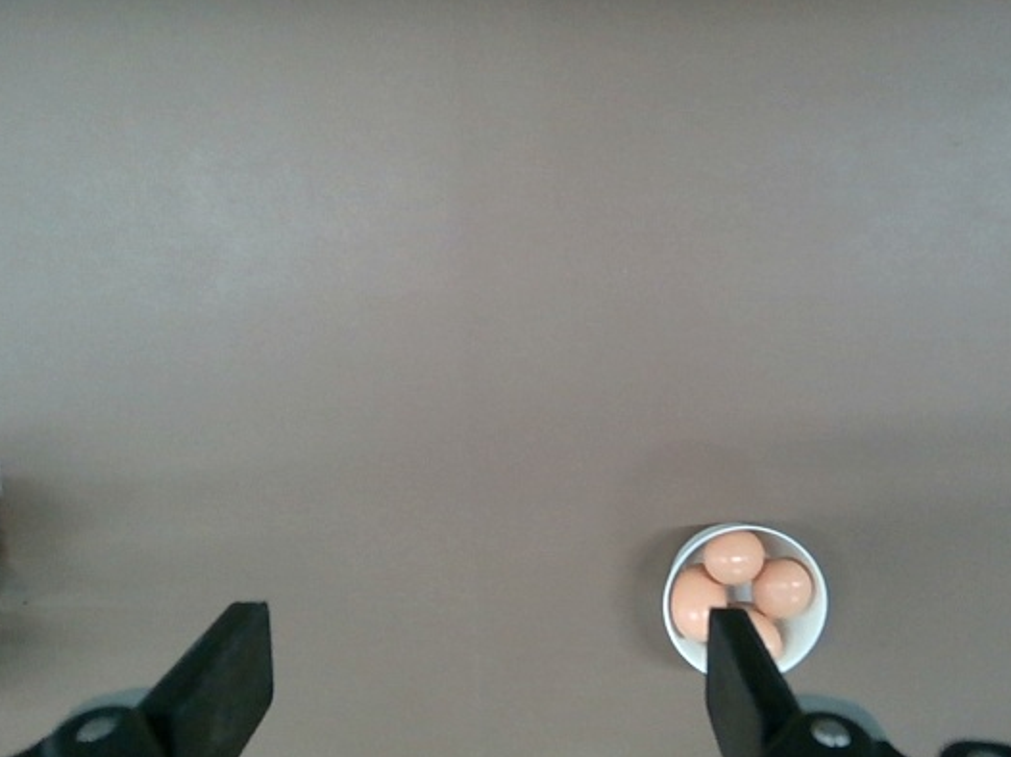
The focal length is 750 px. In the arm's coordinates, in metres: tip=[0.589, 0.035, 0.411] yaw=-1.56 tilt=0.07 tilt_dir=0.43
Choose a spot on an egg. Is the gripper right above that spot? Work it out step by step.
Egg: pixel (696, 590)
Going straight down, the gripper lands at: (540, 400)
Offset right in the image ≈ 0.114 m
Offset up in the image ≈ -0.136 m
Image right, in the arm's axes = (cos(yaw), sin(yaw)) = (cos(-1.56), sin(-1.56)) = (0.011, -1.000)
Image up, in the arm's axes = (-sin(yaw), cos(yaw)) = (1.000, 0.011)
Move = offset right × image right + offset up × image up = 0.114 × (0.011, -1.000) + (-0.136) × (1.000, 0.011) = (-0.135, -0.115) m
New position = tip + move = (0.589, 0.035) + (-0.135, -0.115) = (0.454, -0.080) m
Length of the move = √((-0.135)² + (-0.115)²) = 0.177 m
Lined up (within 0.02 m)? 0.177 ≥ 0.02, so no
